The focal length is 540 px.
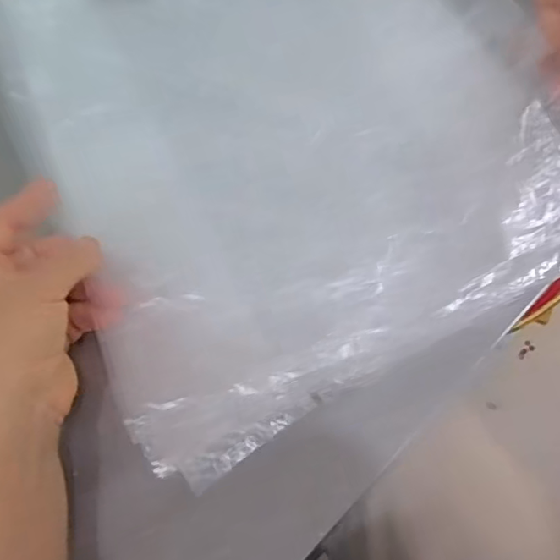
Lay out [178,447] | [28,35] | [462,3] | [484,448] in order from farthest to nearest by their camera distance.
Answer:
[28,35], [462,3], [484,448], [178,447]

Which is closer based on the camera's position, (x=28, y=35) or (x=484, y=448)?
(x=484, y=448)

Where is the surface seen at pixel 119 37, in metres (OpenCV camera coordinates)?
(-0.115, -0.183, 0.448)

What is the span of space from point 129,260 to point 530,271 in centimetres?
24.5

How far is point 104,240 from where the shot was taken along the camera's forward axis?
34.8cm

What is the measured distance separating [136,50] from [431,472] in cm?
37.9

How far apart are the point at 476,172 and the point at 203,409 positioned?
0.23 m

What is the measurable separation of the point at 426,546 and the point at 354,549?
6.2 centimetres

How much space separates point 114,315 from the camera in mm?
327

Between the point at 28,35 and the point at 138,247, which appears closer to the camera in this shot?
the point at 138,247

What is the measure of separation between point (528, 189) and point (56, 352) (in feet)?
0.95

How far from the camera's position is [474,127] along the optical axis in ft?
1.17

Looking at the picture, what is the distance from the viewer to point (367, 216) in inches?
14.20

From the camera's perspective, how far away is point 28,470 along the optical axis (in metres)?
0.28

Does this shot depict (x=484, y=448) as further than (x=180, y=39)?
No

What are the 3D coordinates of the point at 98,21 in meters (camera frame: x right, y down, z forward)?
(-0.130, -0.195, 0.450)

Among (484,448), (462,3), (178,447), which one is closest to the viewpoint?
(178,447)

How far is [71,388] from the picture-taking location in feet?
1.02

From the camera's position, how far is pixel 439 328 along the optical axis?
32.2 cm

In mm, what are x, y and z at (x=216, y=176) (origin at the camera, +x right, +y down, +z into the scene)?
(-38, -69, 382)

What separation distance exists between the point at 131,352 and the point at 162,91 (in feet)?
0.68

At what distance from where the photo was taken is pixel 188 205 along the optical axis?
14.56 inches

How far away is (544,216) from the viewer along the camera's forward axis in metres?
0.32
